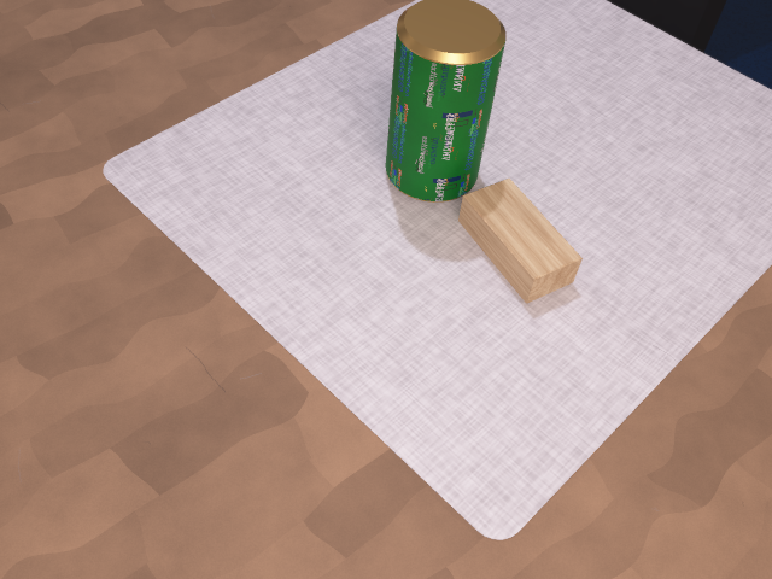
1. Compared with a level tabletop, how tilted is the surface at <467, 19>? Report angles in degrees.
0 degrees
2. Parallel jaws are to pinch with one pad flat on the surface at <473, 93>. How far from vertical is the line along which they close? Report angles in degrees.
90 degrees
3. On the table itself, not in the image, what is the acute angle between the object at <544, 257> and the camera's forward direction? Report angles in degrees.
34 degrees
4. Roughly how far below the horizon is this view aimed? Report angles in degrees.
52 degrees
